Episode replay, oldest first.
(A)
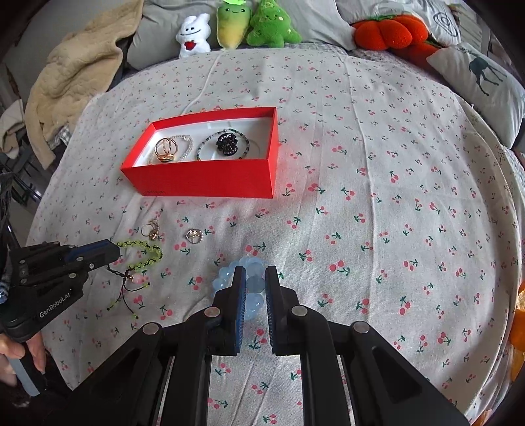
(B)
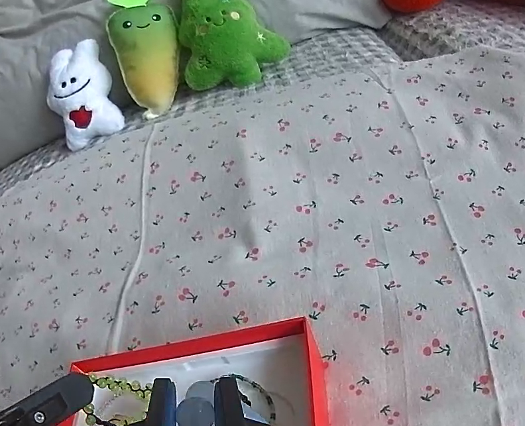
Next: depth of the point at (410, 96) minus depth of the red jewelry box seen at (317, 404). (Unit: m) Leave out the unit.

0.223

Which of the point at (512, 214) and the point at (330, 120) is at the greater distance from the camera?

point at (330, 120)

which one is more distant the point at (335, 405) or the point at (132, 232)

point at (132, 232)

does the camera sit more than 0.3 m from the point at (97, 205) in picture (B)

yes

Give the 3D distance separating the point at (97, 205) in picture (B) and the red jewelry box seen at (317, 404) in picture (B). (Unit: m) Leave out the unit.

0.381

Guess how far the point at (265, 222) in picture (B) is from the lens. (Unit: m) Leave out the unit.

0.378

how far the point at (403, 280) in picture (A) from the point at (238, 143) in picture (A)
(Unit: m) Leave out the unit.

0.227

